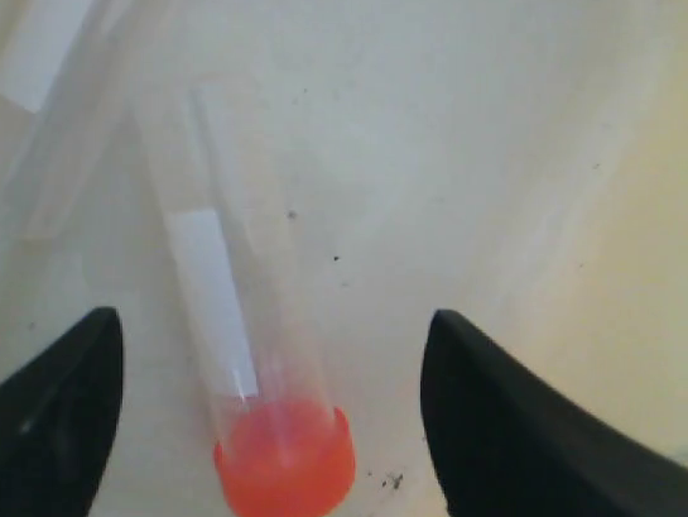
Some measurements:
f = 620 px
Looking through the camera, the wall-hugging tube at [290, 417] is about 6.2 inches away.
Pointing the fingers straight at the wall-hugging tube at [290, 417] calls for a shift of 0.1 inches to the right and 1.5 inches down.
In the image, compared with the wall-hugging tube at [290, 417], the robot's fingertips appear higher.
